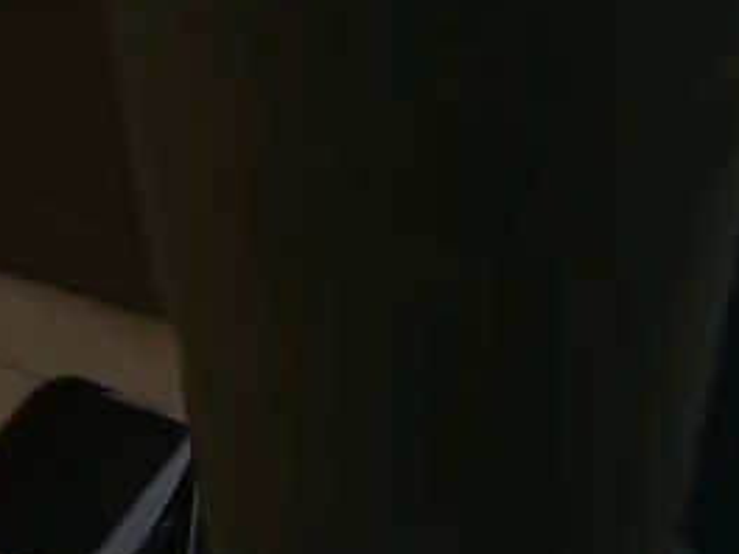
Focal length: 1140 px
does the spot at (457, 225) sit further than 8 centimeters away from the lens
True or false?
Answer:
false
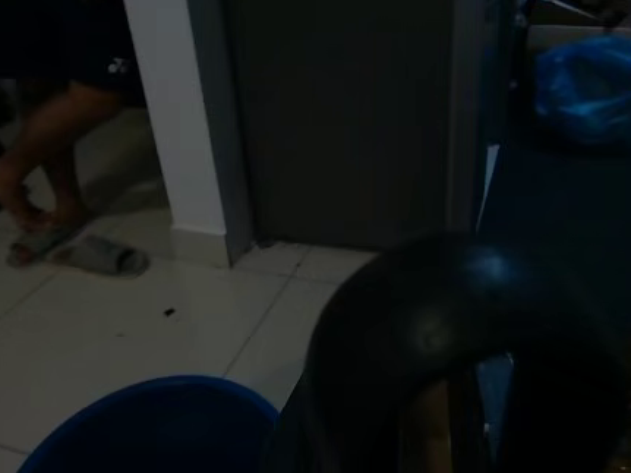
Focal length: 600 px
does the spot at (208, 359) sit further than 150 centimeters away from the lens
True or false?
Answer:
false
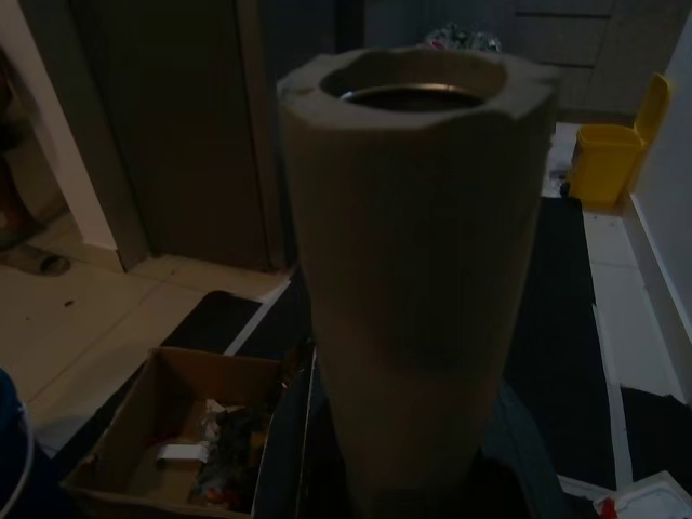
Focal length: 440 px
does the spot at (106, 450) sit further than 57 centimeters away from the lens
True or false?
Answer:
true
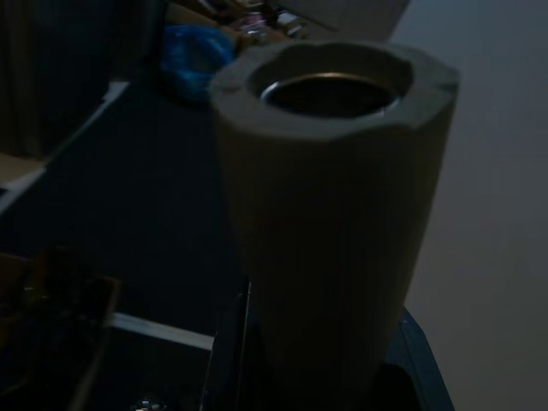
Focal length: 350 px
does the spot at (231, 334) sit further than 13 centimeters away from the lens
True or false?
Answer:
false
